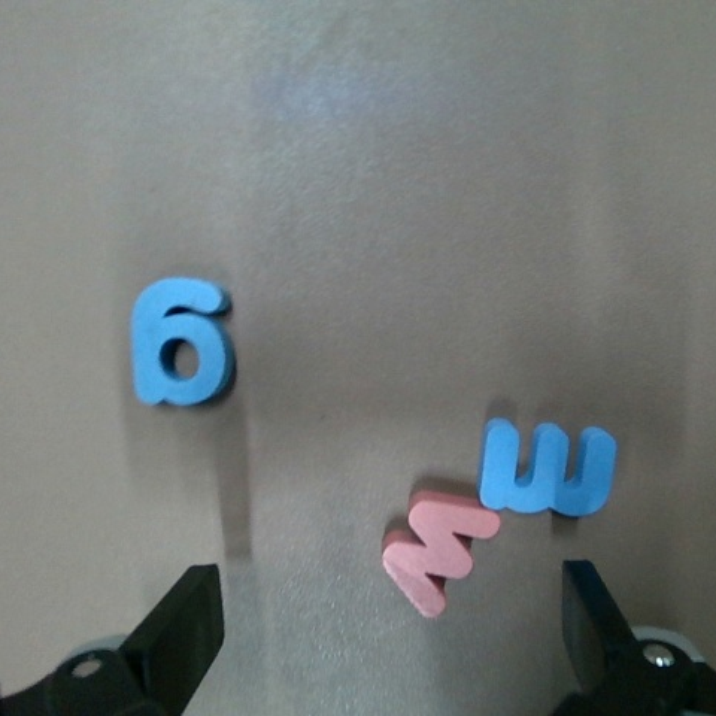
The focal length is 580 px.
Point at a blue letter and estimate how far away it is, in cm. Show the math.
Location: (170, 309)
Endpoints: (182, 278), (182, 404)
Apparent span = 404 - 278 = 126 px
Real span ≈ 3.3 cm
Distance from the camera = focal length · real span / apparent span = 580 · 3.3 / 126 = 15.2 cm
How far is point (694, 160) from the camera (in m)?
0.16
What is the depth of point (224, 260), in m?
0.15
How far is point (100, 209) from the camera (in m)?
0.15
